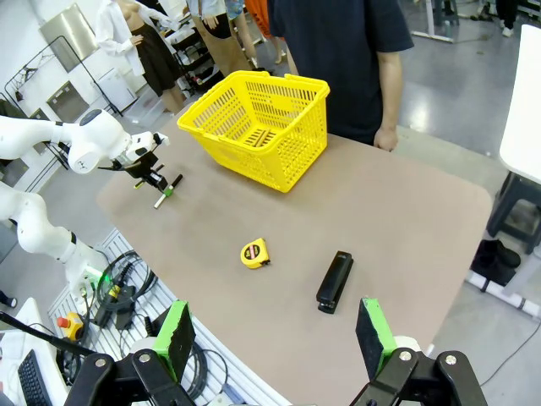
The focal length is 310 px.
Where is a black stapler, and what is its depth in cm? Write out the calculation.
Position in the image: (331, 288)
Opposite edges: (322, 310), (345, 252)
Size in the image = √((345 − 322)² + (310 − 252)²) = 62 px
Real size ≈ 11.9 cm
Depth = focal length × real size ÷ size in the image = 310 × 11.9 ÷ 62 = 59.5 cm
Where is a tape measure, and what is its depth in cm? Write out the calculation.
Position in the image: (254, 254)
Opposite edges: (241, 258), (266, 250)
Size in the image = √((266 − 241)² + (258 − 250)²) = 26 px
Real size ≈ 5.8 cm
Depth = focal length × real size ÷ size in the image = 310 × 5.8 ÷ 26 = 69.2 cm
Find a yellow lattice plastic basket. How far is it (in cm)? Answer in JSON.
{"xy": [259, 123], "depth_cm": 94.4}
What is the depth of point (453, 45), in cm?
249.8
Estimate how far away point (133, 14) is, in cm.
188.1
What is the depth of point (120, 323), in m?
0.846
